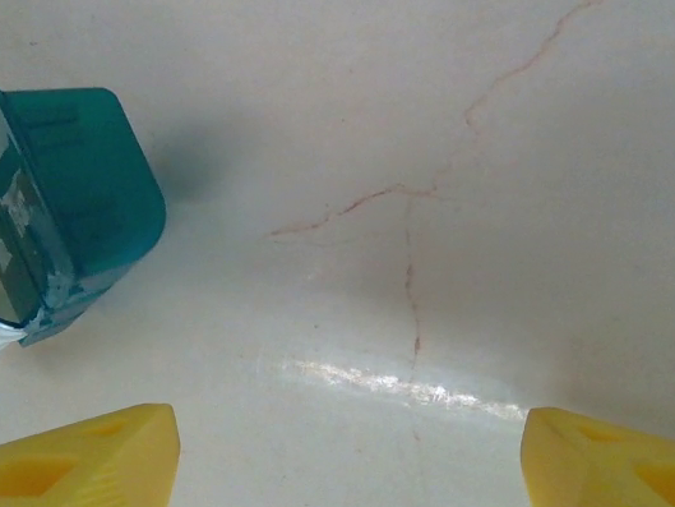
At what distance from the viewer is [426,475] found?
0.12 metres

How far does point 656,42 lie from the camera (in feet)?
0.27

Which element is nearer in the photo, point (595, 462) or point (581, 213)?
point (595, 462)

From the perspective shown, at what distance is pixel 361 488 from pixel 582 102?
0.335ft

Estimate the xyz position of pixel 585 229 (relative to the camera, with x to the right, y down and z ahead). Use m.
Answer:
(0.046, -0.004, 0.092)

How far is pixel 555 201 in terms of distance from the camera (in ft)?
0.31

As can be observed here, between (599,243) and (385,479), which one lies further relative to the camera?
(385,479)

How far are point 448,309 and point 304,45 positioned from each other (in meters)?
0.07

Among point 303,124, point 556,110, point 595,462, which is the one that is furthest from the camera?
point 303,124

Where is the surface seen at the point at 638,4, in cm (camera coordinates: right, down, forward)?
(5.0, -4.1, 8.2)

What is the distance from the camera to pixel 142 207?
0.350ft

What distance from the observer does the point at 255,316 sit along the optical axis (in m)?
0.13

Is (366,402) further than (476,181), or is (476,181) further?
(366,402)

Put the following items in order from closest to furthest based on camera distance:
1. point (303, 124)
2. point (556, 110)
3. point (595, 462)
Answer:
1. point (595, 462)
2. point (556, 110)
3. point (303, 124)

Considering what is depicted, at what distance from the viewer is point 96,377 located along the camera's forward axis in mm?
168

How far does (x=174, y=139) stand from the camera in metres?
0.13

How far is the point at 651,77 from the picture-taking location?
83 mm

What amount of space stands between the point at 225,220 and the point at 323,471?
71 mm

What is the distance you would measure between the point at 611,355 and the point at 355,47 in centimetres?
8.0

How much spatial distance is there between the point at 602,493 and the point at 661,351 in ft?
0.12

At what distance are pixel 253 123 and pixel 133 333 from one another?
7.9cm

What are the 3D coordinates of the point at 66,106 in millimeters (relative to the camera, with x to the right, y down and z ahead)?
(-54, -29, 99)

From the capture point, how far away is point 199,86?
12.5cm
